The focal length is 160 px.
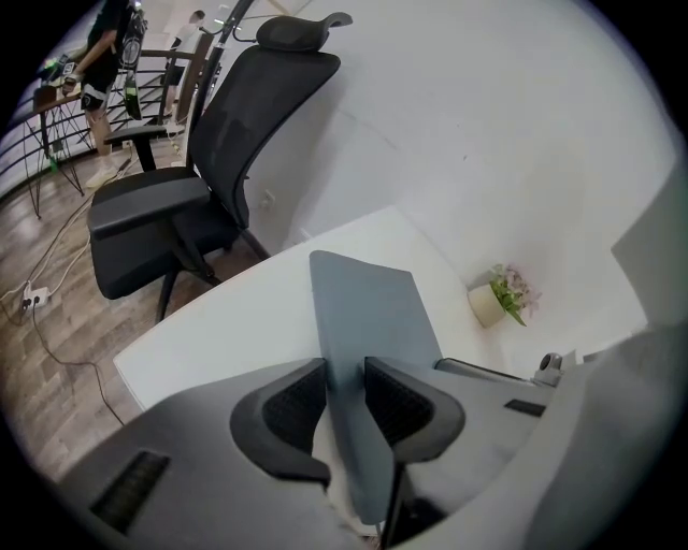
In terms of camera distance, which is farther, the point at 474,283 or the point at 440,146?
the point at 474,283

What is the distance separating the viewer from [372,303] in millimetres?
147

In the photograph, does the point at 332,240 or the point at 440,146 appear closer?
the point at 332,240

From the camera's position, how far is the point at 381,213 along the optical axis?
0.371 metres

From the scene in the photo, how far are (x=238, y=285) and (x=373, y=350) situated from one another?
12.1 cm

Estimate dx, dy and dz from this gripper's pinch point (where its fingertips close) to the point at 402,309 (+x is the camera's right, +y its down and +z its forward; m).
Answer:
(0.052, -0.016, 0.052)

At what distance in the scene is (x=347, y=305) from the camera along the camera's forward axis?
0.134 meters

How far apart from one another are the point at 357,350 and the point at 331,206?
0.577 m

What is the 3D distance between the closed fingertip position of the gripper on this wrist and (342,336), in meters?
0.015

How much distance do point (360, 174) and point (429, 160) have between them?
225 millimetres

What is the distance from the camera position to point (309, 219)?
0.663 meters

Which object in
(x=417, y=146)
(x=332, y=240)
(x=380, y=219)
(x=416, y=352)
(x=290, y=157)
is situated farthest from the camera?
(x=290, y=157)

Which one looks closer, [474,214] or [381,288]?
[381,288]

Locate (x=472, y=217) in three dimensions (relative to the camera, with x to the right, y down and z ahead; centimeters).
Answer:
(38.4, -17.4, 40.2)

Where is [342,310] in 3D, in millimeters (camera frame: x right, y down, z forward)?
(-3, 30, 129)

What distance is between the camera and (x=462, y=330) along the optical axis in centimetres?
27.4

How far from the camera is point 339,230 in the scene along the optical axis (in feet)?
0.724

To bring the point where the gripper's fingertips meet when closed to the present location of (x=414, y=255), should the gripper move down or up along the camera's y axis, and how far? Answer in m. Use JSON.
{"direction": "up", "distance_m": 0.095}

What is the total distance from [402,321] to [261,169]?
88.3 centimetres

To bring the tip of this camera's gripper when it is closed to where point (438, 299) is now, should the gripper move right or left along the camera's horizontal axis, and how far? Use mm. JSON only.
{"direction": "right", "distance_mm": 163}

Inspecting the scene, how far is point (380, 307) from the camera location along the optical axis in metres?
0.149

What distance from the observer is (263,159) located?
624 mm

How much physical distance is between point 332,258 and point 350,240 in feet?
0.259

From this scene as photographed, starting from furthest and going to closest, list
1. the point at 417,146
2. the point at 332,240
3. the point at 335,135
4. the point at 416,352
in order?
the point at 335,135, the point at 417,146, the point at 332,240, the point at 416,352

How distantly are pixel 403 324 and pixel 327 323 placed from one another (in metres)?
0.081

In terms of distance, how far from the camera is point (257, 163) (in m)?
0.649

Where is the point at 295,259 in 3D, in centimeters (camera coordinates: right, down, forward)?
(-4.9, -1.5, 15.4)
